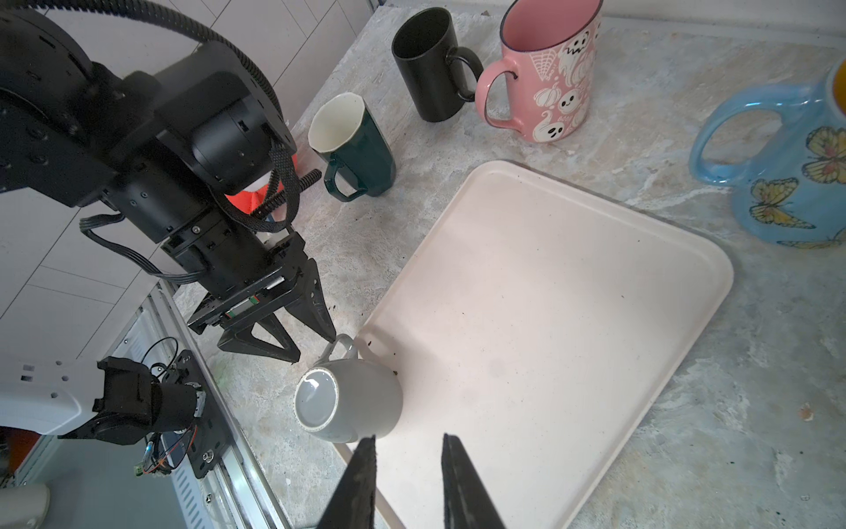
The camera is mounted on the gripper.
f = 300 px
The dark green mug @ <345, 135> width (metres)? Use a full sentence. The dark green mug @ <345, 135> is approximately 0.083 metres in width.
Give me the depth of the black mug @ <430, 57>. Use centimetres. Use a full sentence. The black mug @ <430, 57> sits 37.2 centimetres from the camera.
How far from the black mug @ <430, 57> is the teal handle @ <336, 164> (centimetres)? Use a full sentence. The real-world distance between the teal handle @ <336, 164> and the black mug @ <430, 57> is approximately 17.2 centimetres.
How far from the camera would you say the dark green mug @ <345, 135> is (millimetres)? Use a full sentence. The dark green mug @ <345, 135> is at a depth of 386 millimetres.
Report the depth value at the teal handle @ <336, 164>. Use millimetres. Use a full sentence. From the viewpoint of this photo, the teal handle @ <336, 164> is 373 millimetres away.
